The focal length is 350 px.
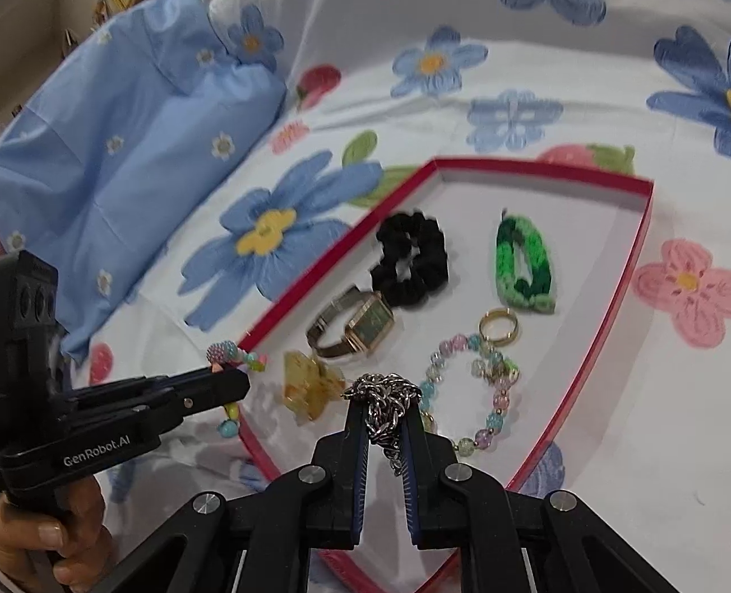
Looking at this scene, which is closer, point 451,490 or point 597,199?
point 451,490

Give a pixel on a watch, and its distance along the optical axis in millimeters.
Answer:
(361, 326), 215 millimeters

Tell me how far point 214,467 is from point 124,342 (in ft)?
1.033

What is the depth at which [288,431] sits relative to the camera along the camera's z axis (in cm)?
20.4

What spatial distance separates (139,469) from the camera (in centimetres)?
17.8

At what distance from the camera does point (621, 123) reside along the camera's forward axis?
0.229 m

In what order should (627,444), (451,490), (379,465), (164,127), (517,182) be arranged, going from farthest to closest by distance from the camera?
(164,127), (517,182), (379,465), (627,444), (451,490)

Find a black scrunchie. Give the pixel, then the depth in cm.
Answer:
[412, 258], 24.7 cm

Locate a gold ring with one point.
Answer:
(499, 326)

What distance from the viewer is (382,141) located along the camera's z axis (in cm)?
40.1

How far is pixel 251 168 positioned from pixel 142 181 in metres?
0.208

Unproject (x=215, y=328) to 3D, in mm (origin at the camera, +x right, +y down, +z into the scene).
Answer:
(-143, 29, 306)

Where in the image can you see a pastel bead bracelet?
[468,398]

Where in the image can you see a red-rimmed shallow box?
[632, 251]

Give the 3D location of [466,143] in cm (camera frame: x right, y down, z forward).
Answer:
(10.9, -17.0, 34.3)

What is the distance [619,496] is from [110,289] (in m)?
0.655

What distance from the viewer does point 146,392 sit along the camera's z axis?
0.168 m

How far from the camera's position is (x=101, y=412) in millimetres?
119

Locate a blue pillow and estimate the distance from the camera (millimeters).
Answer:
(126,169), 509 millimeters

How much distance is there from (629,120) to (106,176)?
854mm

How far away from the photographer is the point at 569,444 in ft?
0.410

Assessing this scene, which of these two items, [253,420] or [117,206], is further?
[117,206]

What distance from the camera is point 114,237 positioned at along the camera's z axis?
0.473 m
